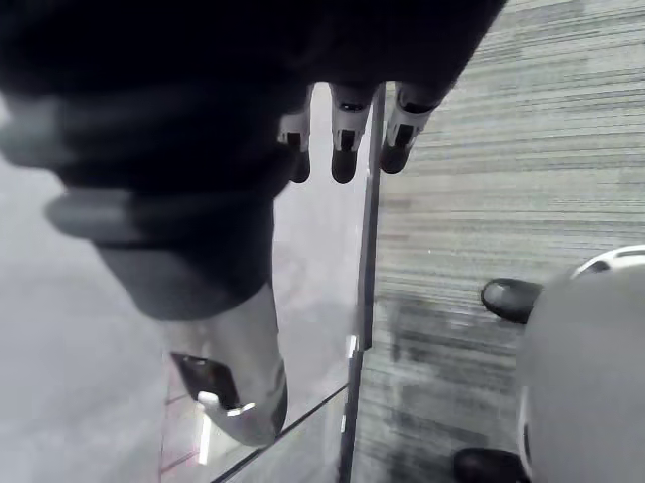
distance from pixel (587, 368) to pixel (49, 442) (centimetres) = 27.8
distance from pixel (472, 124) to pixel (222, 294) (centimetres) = 63.7
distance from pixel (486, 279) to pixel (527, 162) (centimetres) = 21.2
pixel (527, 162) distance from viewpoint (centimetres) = 51.8
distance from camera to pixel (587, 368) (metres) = 0.146
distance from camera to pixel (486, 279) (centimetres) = 52.8
